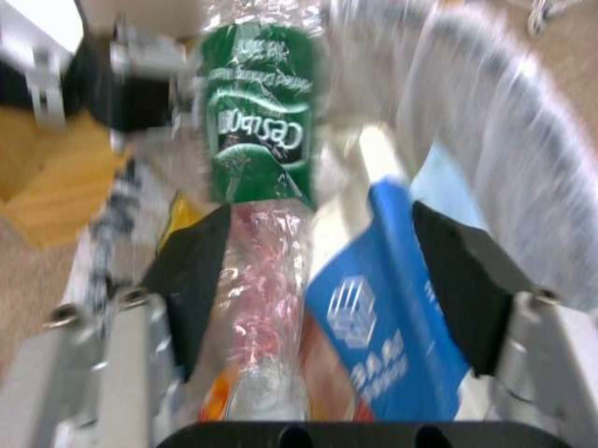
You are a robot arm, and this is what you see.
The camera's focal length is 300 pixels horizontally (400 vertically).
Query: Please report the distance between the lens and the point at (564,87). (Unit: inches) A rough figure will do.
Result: About 29 inches
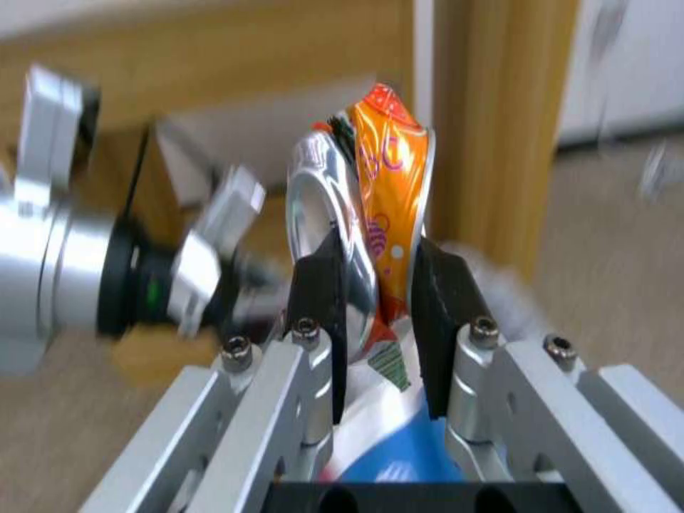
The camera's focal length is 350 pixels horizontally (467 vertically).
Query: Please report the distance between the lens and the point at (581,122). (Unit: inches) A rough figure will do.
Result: About 40 inches
